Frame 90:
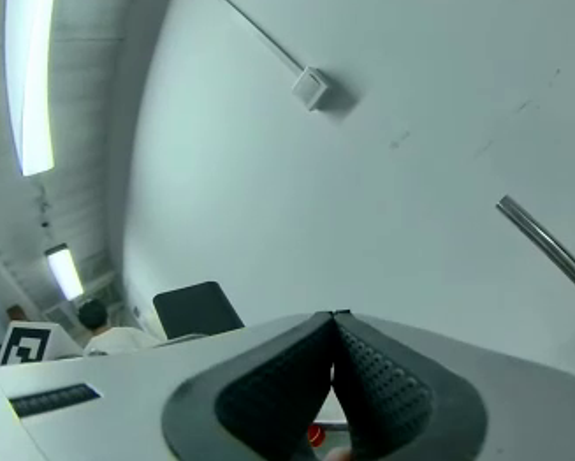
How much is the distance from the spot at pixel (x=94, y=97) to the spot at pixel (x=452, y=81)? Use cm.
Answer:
199.7 cm
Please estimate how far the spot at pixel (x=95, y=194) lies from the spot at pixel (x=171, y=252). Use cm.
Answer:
118.0 cm
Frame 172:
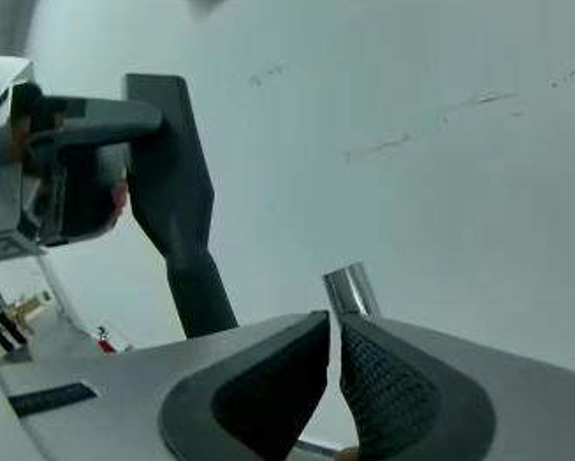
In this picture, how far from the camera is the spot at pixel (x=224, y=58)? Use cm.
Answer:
36.7 cm
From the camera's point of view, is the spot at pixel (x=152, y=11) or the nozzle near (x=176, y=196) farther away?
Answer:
the spot at pixel (x=152, y=11)
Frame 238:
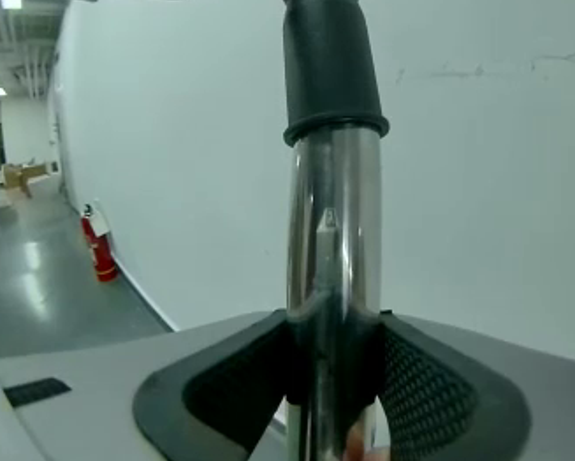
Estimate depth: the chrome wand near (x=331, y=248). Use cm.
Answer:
9.3 cm
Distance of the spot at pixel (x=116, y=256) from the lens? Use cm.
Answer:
128.9 cm
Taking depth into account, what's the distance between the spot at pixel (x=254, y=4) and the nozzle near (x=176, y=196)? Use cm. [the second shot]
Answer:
31.6 cm
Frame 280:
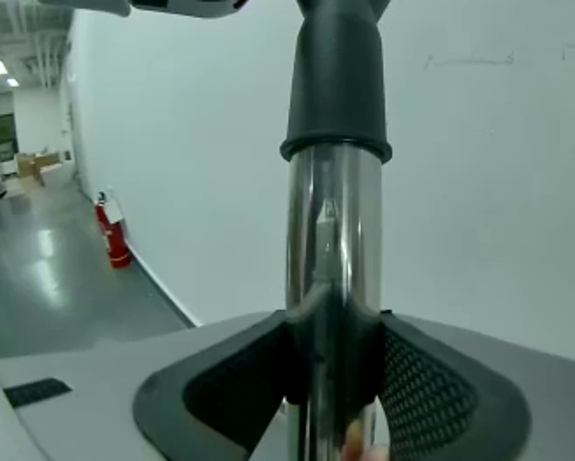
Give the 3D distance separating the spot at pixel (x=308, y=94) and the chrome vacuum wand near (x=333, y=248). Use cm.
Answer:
5.9 cm
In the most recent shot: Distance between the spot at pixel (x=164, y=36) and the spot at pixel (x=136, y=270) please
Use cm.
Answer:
114.0 cm
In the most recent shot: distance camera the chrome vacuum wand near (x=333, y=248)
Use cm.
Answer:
9.2 cm
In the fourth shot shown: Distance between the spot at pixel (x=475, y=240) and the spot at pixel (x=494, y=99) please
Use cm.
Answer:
15.2 cm
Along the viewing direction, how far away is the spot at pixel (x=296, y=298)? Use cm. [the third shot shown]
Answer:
10.1 cm
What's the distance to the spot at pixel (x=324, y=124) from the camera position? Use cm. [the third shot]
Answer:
9.1 cm
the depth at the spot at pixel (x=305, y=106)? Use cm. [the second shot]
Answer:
33.4 cm
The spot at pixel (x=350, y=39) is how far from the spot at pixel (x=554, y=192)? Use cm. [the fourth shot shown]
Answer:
24.9 cm
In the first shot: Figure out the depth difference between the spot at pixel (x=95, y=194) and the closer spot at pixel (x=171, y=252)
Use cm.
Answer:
48.0 cm
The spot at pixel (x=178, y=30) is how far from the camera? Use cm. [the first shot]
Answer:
91.6 cm
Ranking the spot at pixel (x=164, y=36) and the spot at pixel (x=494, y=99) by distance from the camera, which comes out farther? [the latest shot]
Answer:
the spot at pixel (x=164, y=36)
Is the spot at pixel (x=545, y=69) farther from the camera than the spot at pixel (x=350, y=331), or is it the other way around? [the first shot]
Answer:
the spot at pixel (x=545, y=69)
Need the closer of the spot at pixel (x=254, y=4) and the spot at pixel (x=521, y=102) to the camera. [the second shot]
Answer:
the spot at pixel (x=521, y=102)
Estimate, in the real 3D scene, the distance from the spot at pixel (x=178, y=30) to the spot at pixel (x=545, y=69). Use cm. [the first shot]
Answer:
129.5 cm
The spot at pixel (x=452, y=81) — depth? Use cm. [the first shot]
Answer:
45.7 cm
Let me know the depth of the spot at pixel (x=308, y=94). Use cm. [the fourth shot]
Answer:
9.3 cm
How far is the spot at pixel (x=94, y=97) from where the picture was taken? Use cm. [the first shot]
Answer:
144.6 cm
